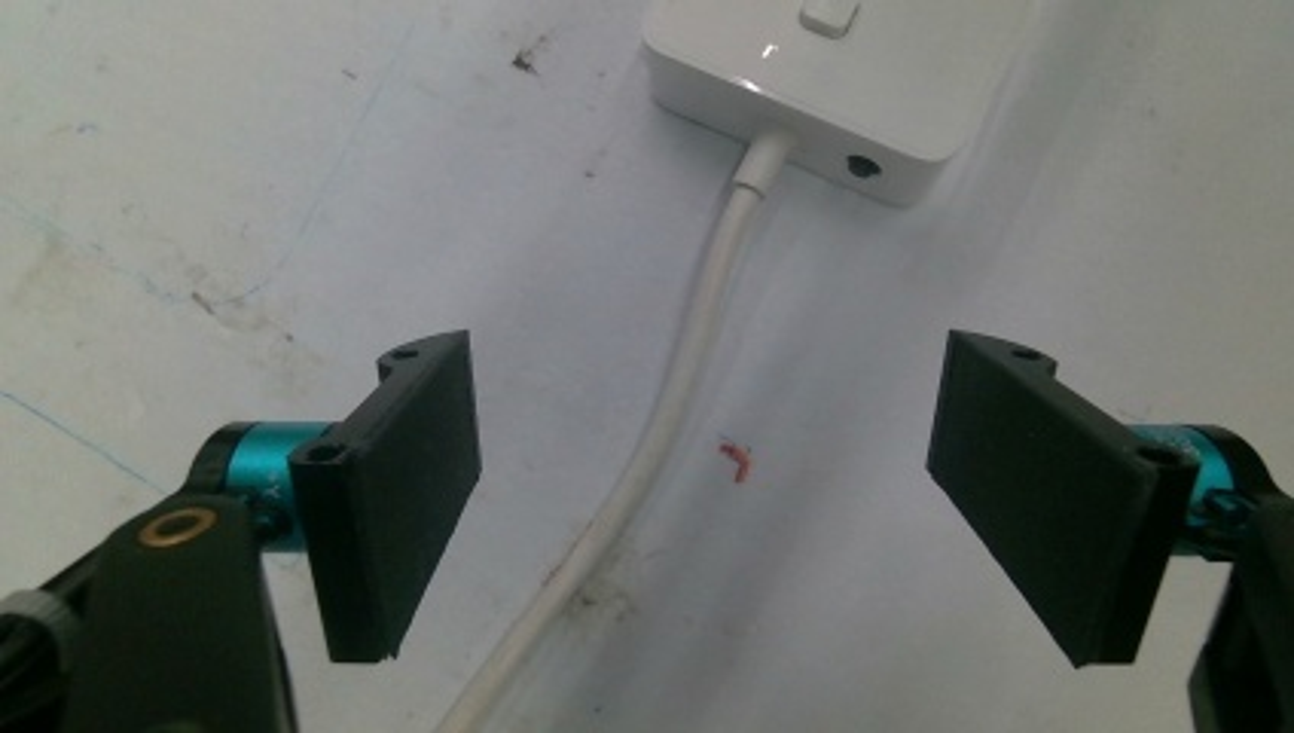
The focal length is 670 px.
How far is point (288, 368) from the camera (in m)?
0.202
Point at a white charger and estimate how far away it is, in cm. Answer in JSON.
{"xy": [868, 74], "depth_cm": 15.9}
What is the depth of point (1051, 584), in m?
0.083
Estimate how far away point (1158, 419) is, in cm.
16.7
